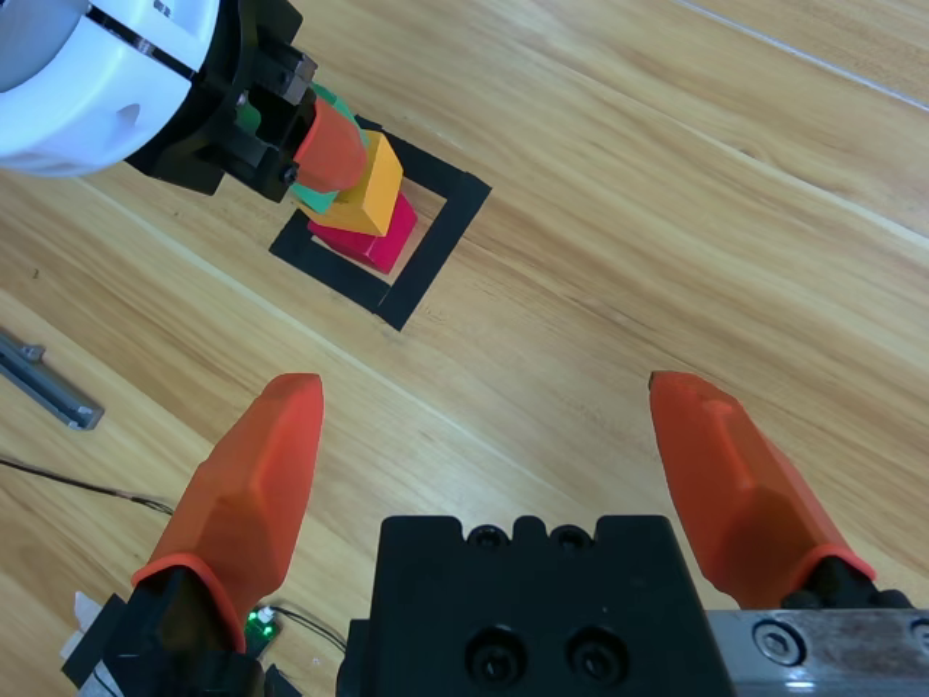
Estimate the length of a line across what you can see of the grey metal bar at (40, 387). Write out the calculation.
True span ≈ 2.4 cm
Endpoints: (32, 398), (54, 369)
Span in pixels = √((54 - 32)² + (398 - 369)²) = 36 px
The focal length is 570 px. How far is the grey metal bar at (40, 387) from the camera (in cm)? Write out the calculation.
Distance from the camera = focal length · true span / span in pixels = 570 · 2.4 / 36 = 38.0 cm
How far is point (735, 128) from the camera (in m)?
0.323
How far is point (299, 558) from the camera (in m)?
0.329
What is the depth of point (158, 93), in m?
0.124
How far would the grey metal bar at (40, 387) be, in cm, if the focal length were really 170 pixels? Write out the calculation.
Distance from the camera = focal length · true span / span in pixels = 170 · 2.4 / 36 = 11.3 cm
